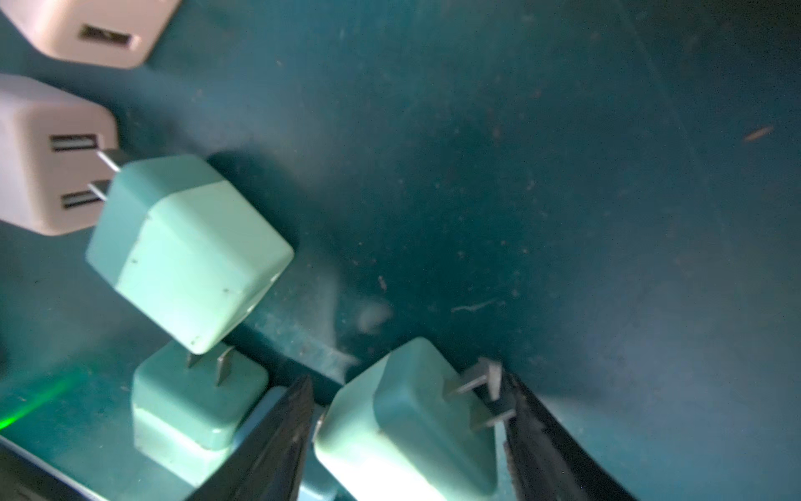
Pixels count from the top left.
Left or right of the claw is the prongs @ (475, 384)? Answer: Right.
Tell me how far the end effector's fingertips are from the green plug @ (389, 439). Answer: Around 0.8 inches to the green plug @ (389, 439).
